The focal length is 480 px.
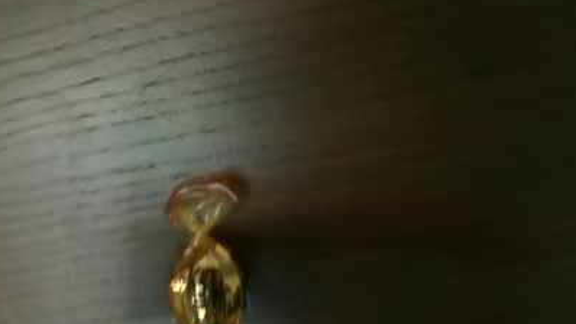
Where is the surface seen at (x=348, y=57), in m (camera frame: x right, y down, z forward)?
(0.015, -0.026, 0.125)

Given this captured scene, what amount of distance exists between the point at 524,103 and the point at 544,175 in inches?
0.80

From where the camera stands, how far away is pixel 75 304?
0.421 ft

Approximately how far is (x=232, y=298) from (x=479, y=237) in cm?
7.0

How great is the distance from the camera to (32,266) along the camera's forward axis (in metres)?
0.13

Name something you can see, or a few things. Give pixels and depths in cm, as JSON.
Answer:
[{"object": "gold candy", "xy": [204, 288], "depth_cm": 11.5}]

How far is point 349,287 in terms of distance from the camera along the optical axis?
0.13 metres

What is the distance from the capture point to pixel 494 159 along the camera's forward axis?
13.2 cm

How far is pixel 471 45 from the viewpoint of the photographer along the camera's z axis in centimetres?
12.7

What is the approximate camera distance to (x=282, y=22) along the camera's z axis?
0.12m

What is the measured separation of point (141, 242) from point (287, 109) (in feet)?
0.18

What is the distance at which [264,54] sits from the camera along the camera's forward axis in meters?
0.12

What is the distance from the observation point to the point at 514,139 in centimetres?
13.1

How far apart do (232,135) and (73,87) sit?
0.04 m

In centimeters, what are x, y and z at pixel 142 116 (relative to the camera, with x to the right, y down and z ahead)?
(-3.8, -1.2, 12.3)
